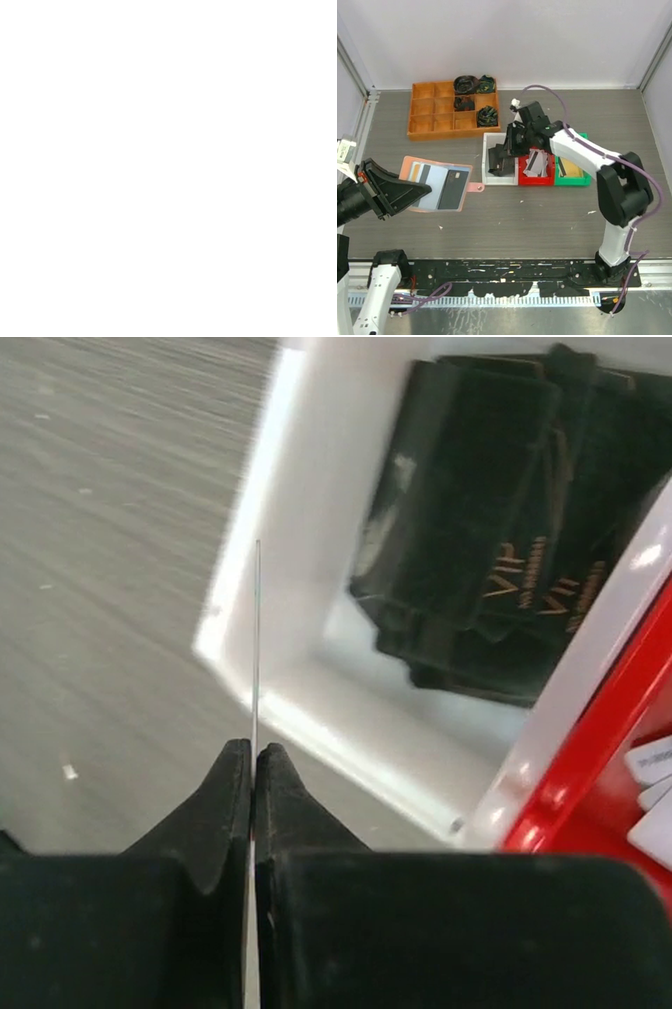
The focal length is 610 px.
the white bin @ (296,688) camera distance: 0.253 m.
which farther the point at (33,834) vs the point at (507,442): The point at (33,834).
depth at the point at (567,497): 0.208 m.
